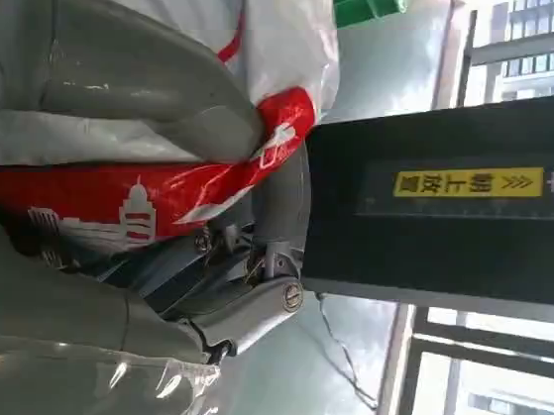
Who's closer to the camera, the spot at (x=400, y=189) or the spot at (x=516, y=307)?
the spot at (x=516, y=307)

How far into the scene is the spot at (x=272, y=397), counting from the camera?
470 mm

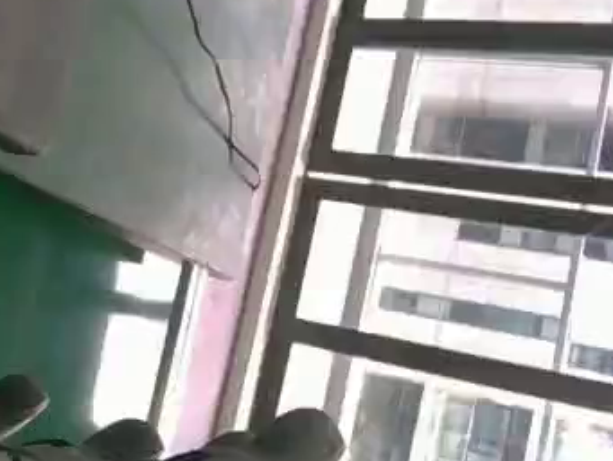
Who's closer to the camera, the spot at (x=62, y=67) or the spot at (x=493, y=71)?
the spot at (x=62, y=67)

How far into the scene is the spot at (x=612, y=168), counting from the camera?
2849 mm

